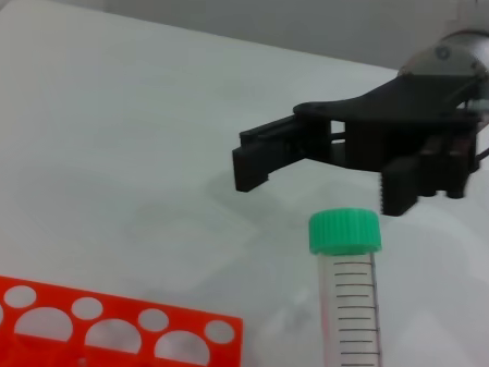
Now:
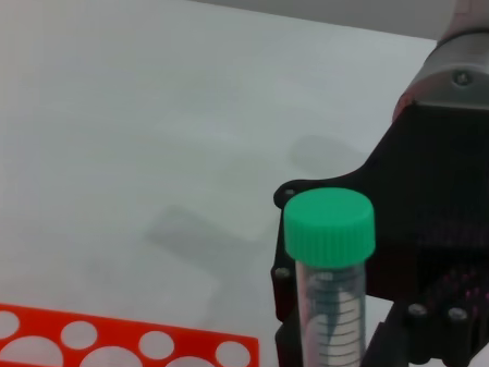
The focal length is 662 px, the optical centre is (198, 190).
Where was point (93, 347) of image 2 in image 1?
[98, 319]
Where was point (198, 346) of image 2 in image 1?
[190, 323]
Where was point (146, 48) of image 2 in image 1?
[158, 74]
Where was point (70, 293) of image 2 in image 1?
[79, 283]
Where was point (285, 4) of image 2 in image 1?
[292, 41]
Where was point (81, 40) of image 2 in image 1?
[99, 65]
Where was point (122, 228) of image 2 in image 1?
[128, 230]
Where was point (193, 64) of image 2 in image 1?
[200, 90]
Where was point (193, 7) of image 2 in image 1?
[203, 38]
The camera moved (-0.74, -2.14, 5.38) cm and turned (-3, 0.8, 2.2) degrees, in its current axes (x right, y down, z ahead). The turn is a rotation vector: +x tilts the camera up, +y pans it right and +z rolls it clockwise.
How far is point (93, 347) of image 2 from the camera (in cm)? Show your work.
In image 1: (98, 319)
Lens distortion: small
With the camera's turn undone = (98, 319) rotated by (3, -0.8, -2.2) degrees = (94, 287)
Shift in y = 287 - 347 = -60 px
Pixels from centre = 287 - 190 = 97 px
Depth = (focal length · move down - pixels from centre · move ahead) / shift = (662 · (-2.14) - 97 · 5.38) / (-60) = (-1416.68 - 521.86) / (-60) = -1938.54 / (-60) = 32.3 cm
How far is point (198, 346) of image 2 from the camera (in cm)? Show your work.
In image 1: (190, 323)
Lens distortion: small
With the camera's turn undone = (190, 323) rotated by (3, -0.8, -2.2) degrees = (185, 288)
Shift in y = 288 - 346 = -58 px
Pixels from centre = 288 - 190 = 98 px
Depth = (focal length · move down - pixels from centre · move ahead) / shift = (662 · (-2.14) - 98 · 5.38) / (-58) = (-1416.68 - 527.24) / (-58) = -1943.92 / (-58) = 33.5 cm
